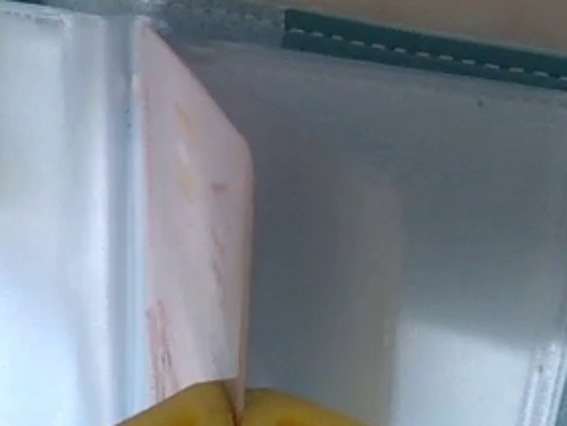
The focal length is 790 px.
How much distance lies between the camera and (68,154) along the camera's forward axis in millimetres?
127

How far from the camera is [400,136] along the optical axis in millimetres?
117

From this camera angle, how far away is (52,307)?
141 mm

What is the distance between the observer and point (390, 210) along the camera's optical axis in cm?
12.2

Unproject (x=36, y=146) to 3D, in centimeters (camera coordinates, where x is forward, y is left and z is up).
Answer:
(12.8, 4.1, 1.1)

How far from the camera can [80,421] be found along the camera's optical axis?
15.3 cm

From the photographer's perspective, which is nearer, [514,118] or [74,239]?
[514,118]

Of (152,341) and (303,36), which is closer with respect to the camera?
(303,36)

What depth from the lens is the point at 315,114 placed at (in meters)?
0.119

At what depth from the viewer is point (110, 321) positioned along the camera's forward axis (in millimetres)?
138

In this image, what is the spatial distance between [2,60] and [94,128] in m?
0.019

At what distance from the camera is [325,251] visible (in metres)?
0.128

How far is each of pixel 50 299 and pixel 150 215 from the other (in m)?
0.027

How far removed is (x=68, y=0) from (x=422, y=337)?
7.8 cm

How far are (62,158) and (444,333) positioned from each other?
6.8cm

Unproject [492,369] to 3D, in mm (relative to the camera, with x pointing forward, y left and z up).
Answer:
(128, -33, -24)

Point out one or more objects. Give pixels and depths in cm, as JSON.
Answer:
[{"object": "credit card", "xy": [197, 204], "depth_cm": 11.3}]
